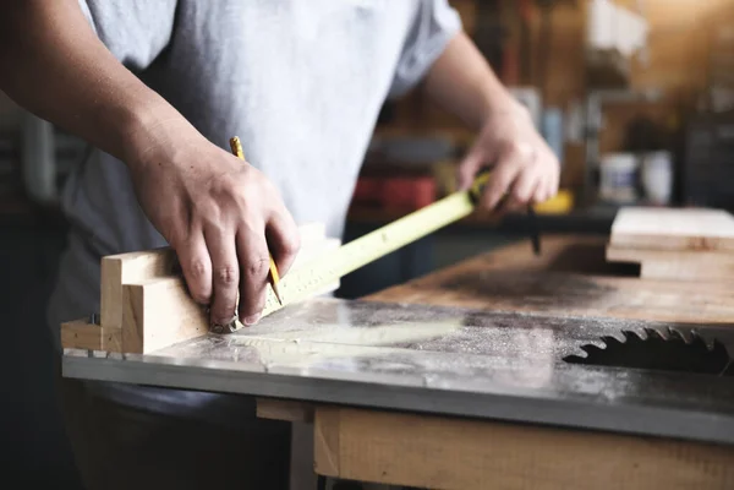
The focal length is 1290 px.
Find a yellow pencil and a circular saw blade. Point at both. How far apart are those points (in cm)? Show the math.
Yellow pencil: at (273, 266), depth ≈ 109.4 cm
Circular saw blade: at (658, 353), depth ≈ 111.4 cm
Difference in the image plane ≈ 34.0 cm
Depth difference = 111.4 - 109.4 = 2.0 cm
Total distance = sqrt(difference in the image plane^2 + depth difference^2) = sqrt(34.0^2 + 2.0^2) = 34.1 cm
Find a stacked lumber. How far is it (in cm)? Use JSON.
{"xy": [159, 299], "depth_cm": 106.7}
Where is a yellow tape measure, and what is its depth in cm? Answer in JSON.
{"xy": [373, 245], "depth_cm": 135.7}
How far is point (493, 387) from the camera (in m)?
0.950
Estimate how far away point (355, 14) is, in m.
1.494
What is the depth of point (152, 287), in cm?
105.5
